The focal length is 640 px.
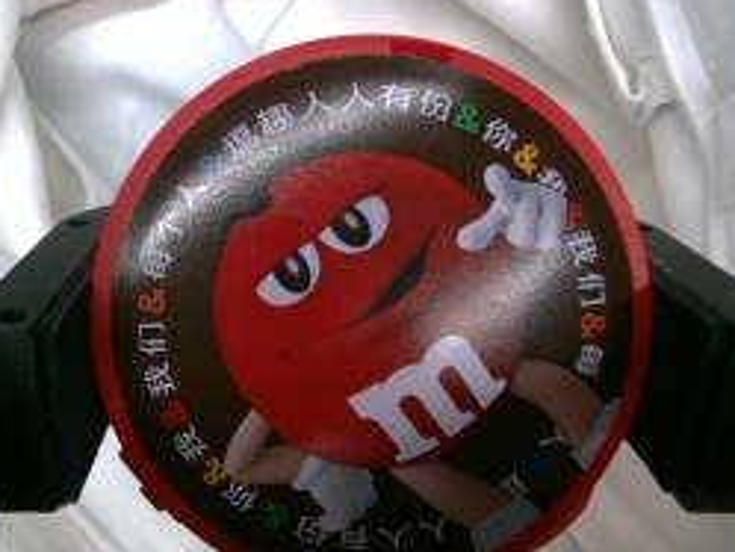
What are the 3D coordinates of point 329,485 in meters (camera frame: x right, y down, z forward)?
(-0.004, 0.021, 0.065)

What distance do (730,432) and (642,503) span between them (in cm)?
10.1

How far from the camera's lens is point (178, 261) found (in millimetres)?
64

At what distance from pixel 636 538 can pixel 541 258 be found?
0.407 ft

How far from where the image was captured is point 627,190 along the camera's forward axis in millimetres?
211

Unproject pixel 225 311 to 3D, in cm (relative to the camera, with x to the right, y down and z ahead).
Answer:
(-1.4, 0.4, 6.4)

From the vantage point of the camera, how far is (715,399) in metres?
0.075

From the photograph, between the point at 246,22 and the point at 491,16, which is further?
the point at 246,22

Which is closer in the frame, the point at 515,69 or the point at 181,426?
the point at 181,426

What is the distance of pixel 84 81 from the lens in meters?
0.213

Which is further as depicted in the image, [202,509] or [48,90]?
[48,90]

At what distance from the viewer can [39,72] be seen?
21.1cm

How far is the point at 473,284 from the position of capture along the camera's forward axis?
6.5 cm

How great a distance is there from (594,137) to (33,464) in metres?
0.192

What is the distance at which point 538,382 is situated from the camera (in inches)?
2.64

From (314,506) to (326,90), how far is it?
0.042 metres

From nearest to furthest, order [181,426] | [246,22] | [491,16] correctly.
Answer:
[181,426] → [491,16] → [246,22]

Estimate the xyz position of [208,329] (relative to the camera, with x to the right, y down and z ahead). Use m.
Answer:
(-0.016, 0.005, 0.064)

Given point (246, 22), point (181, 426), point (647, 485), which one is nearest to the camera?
point (181, 426)

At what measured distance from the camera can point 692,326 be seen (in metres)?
0.076

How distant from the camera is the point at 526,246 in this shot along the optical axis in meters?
0.065

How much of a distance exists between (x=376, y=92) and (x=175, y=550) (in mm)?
138
